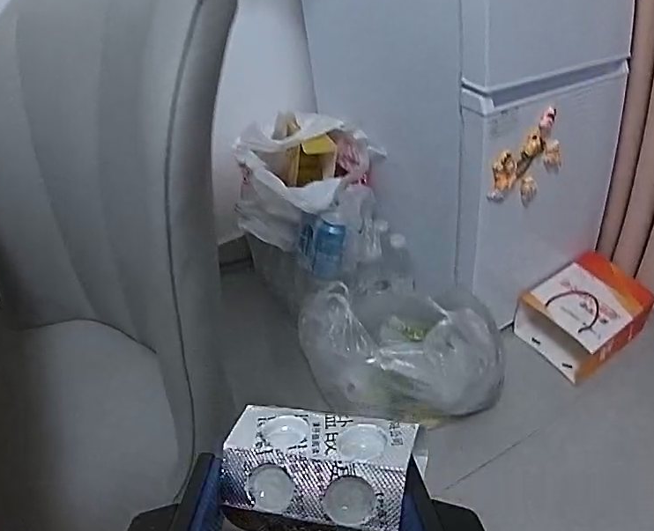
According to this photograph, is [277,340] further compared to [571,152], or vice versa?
[277,340]

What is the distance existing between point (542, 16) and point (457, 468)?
781 mm

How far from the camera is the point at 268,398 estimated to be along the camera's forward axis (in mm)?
1062

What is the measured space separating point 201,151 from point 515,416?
0.858m

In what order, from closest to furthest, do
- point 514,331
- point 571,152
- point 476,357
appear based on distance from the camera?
point 476,357
point 571,152
point 514,331

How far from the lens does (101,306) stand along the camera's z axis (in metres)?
0.651

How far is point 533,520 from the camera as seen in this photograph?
2.663ft

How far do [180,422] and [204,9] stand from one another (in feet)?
1.172

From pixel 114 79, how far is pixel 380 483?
1.559 feet

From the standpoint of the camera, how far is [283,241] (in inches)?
41.65

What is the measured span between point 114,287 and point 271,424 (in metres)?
0.553

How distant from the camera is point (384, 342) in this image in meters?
0.940

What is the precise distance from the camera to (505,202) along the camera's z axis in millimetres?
911

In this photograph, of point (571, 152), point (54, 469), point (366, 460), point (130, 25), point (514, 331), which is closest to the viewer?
point (366, 460)

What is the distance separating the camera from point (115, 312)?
0.641 meters

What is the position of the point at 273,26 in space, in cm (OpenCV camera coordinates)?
(-11.0, -52.7, 110.5)

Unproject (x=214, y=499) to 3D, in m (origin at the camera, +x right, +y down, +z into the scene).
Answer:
(-0.023, 0.048, 0.102)

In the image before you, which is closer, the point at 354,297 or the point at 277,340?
the point at 354,297

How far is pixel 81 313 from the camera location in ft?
2.201

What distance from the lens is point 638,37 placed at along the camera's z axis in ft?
2.858

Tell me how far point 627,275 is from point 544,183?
1.203ft

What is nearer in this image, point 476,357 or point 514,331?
point 476,357

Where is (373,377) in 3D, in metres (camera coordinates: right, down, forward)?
(0.081, 0.193, 0.924)
